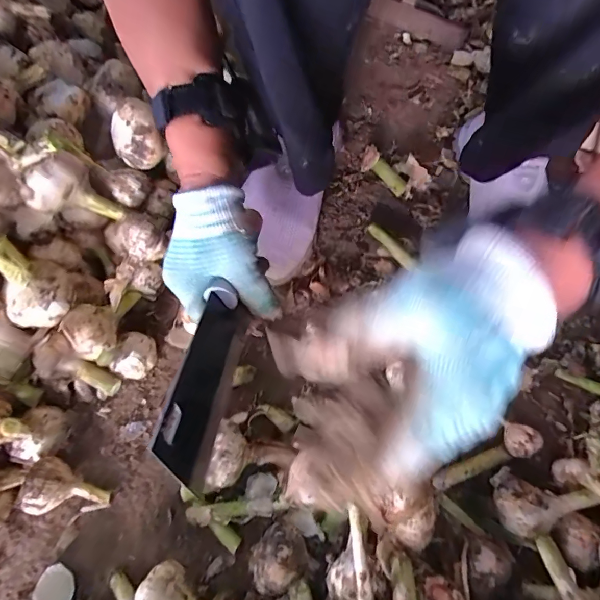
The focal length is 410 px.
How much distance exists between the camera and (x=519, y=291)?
175 mm

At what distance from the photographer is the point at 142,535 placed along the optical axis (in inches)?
14.70

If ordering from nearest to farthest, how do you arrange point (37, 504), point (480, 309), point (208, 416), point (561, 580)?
1. point (480, 309)
2. point (208, 416)
3. point (561, 580)
4. point (37, 504)

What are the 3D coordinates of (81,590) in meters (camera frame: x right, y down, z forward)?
(-0.193, 0.257, 0.360)

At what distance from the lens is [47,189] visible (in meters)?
0.358

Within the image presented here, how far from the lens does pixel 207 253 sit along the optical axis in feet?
0.933

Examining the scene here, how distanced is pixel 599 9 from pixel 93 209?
415mm

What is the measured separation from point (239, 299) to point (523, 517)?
0.948 feet

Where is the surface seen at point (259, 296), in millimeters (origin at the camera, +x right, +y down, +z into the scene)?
(-30, -3, 305)

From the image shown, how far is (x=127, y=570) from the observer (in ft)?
1.181

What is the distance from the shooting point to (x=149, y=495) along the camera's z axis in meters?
0.389

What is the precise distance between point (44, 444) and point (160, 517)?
127 mm

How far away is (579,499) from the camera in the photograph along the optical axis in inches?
13.49

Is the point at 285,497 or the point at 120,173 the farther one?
the point at 120,173

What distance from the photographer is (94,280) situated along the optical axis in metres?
0.418

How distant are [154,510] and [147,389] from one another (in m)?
0.115

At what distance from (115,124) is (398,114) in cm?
35.4

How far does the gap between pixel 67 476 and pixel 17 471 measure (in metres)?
0.049

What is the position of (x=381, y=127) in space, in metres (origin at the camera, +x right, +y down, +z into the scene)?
(0.108, -0.227, 0.535)

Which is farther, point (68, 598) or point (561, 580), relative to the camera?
point (68, 598)

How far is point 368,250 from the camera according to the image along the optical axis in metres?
0.470

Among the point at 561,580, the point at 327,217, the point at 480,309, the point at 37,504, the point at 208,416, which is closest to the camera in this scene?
the point at 480,309

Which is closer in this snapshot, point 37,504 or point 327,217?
point 37,504
